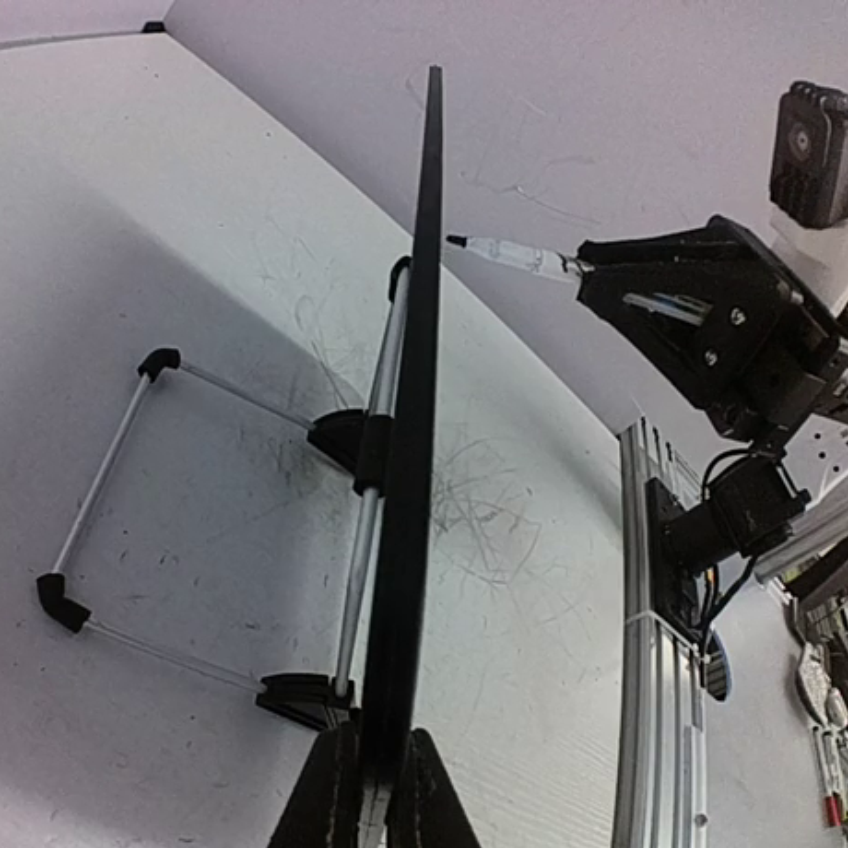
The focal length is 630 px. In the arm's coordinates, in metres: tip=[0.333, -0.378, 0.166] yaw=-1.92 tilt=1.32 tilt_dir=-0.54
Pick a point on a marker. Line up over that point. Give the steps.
Marker: pixel (544, 262)
Where the gripper would land: (114, 829)
Offset right in the picture ~ 0.053 m
Offset up in the picture ~ 0.173 m
Picture right, in the arm's axes = (cos(yaw), sin(yaw)) = (cos(-1.92), sin(-1.92)) = (-0.342, -0.940)
Picture up, in the arm's axes = (-sin(yaw), cos(yaw)) = (0.940, -0.342)
Move = offset right * picture right + offset up * picture up = 0.053 * (-0.342, -0.940) + 0.173 * (0.940, -0.342) = (0.144, -0.109) m
Target = tip + move = (0.333, -0.378) + (0.144, -0.109) = (0.477, -0.487) m
Distance to move = sqrt(0.144**2 + (-0.109)**2) = 0.181 m
Already lined up (within 0.02 m)? 0.181 >= 0.02, so no
